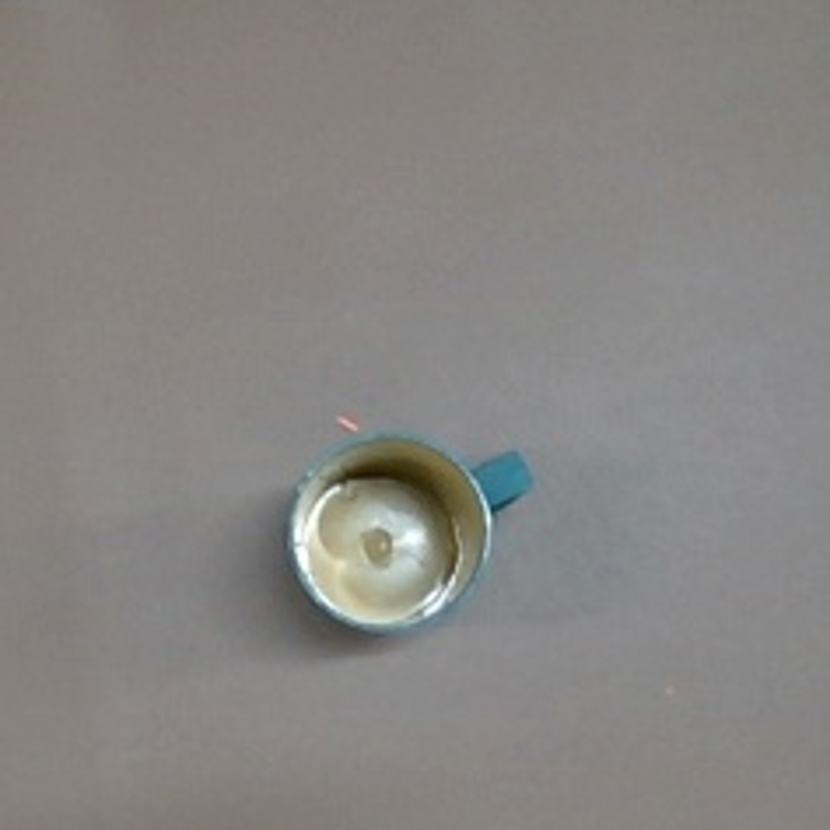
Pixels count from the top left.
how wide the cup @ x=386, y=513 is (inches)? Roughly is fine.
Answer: roughly 4 in
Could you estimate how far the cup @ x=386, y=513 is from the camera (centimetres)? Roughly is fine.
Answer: The cup @ x=386, y=513 sits about 62 cm away.
